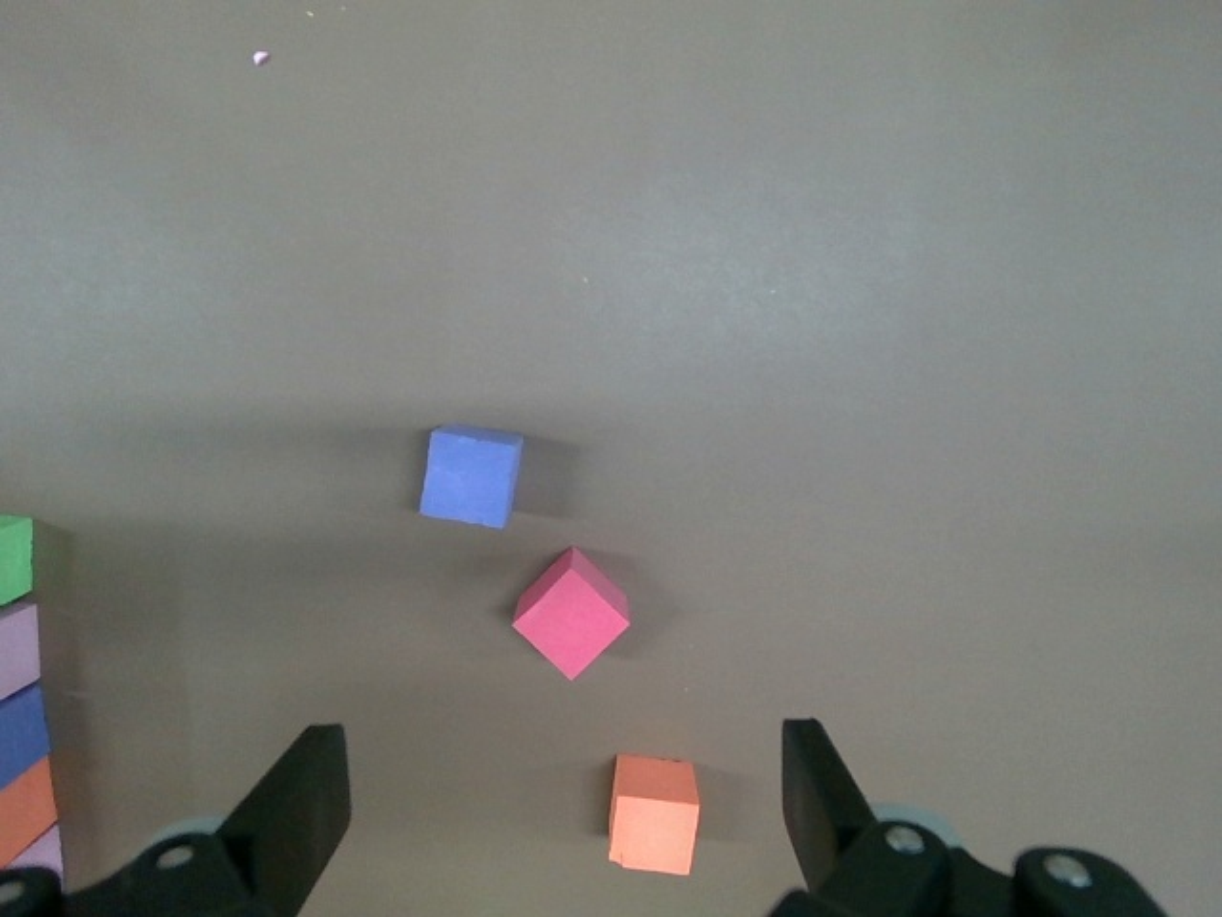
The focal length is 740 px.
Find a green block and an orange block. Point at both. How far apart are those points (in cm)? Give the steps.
Green block: at (14, 526), depth ≈ 54.3 cm
Orange block: at (655, 801), depth ≈ 54.5 cm
Gap across the image ≈ 51.8 cm
Depth gap = 54.5 - 54.3 = 0.2 cm
Distance = sqrt(gap across the image^2 + depth gap^2) = sqrt(51.8^2 + 0.2^2) = 51.8 cm
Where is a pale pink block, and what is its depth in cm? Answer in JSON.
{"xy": [20, 619], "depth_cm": 55.2}
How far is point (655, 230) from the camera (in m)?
0.531
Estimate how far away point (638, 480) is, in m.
0.561
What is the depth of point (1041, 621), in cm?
58.3
